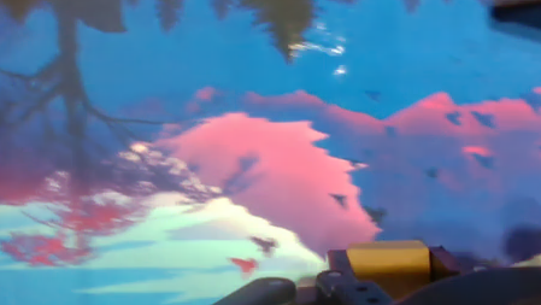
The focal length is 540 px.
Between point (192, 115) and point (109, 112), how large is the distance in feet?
0.20

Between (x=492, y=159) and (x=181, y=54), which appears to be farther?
(x=181, y=54)

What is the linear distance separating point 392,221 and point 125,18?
9.22 inches

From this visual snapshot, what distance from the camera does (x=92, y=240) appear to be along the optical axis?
0.40 m

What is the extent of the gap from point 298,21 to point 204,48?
0.07 m

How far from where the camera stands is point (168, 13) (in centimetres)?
38.6

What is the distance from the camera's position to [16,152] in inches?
15.76

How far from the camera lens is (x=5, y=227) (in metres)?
0.40

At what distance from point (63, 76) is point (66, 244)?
0.390 feet

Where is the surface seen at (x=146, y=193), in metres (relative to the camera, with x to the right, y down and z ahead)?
(-0.087, 0.029, 0.390)

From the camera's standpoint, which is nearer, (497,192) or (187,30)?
(497,192)

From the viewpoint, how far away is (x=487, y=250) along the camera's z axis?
363 millimetres

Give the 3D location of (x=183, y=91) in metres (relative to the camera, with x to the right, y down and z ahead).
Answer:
(-0.061, -0.043, 0.385)

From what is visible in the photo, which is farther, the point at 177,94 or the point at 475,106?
the point at 177,94

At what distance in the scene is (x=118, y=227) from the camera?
392 millimetres

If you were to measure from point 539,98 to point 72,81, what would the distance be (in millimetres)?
323

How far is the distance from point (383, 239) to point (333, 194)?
0.05 metres

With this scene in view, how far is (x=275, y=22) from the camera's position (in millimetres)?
377

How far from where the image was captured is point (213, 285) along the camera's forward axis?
38.5 centimetres

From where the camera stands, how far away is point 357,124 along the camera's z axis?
371mm

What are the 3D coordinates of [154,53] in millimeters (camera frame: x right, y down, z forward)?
(-82, -70, 387)
